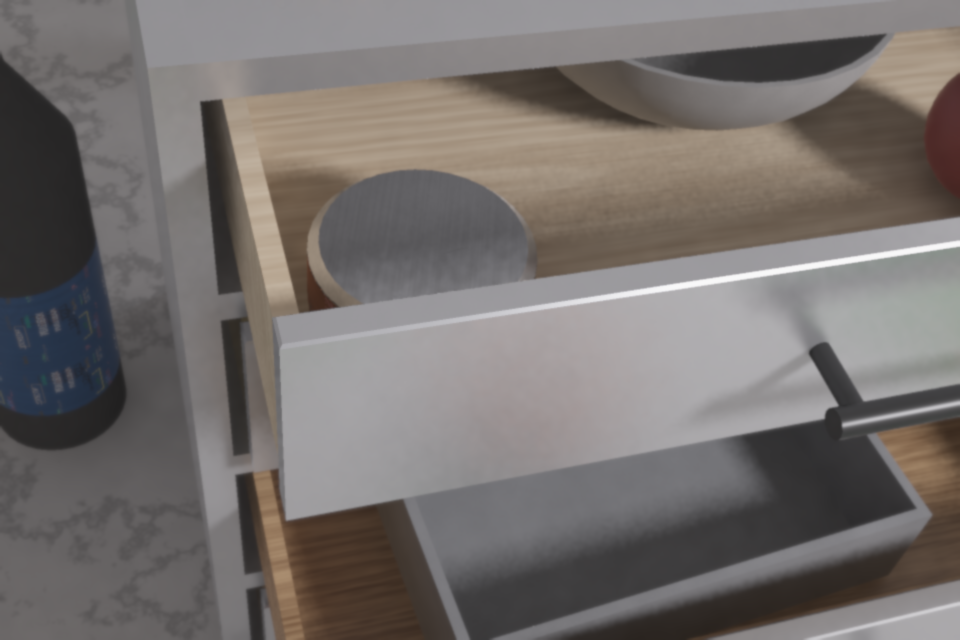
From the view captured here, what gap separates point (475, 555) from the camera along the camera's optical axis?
644 millimetres

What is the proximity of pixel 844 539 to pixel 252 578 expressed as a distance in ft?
1.002

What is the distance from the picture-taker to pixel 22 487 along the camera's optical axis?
2.599 feet

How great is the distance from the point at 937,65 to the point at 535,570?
0.332m

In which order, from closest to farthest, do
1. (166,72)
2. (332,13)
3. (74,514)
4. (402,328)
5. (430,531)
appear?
1. (402,328)
2. (166,72)
3. (332,13)
4. (430,531)
5. (74,514)

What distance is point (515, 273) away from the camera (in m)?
0.435

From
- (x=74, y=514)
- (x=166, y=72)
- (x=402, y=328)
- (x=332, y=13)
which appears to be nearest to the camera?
(x=402, y=328)

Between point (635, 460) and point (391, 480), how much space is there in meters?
0.320

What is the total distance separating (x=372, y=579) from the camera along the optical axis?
632 mm

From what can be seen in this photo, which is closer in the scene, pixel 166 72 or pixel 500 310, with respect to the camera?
pixel 500 310

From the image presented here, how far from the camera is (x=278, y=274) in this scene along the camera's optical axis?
1.221 ft

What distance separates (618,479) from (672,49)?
315mm

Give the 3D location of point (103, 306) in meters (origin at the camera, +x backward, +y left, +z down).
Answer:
(-0.761, 0.238, -0.009)

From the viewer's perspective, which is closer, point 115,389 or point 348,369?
point 348,369

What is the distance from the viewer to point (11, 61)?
42.13 inches

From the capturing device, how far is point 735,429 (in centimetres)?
43.9

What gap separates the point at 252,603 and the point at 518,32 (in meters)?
0.454

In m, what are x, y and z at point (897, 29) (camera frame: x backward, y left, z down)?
(-0.458, -0.159, -0.111)

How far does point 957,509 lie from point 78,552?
53.8 cm

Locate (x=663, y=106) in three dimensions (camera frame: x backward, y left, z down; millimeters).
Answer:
(-500, -76, -89)

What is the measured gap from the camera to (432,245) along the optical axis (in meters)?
0.440

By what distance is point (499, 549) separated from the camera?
0.648m

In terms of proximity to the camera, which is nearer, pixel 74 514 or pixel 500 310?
pixel 500 310
